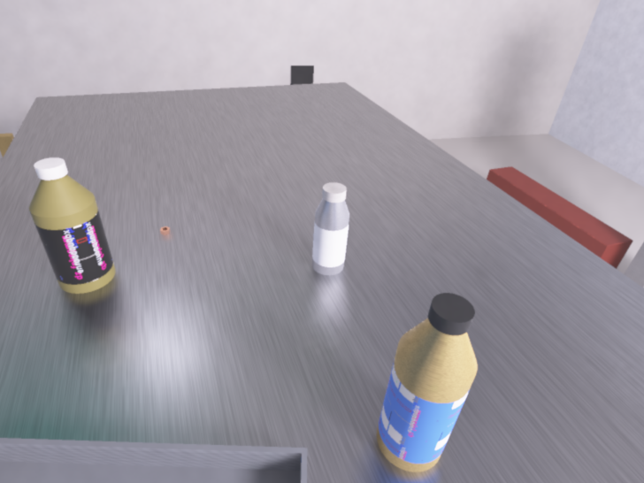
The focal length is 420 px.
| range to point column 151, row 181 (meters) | 0.780 |
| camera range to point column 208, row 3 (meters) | 2.460 |
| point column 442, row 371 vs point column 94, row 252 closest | point column 442, row 371 |
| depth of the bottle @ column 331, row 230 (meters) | 0.546 |
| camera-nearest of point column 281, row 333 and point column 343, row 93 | point column 281, row 333 |
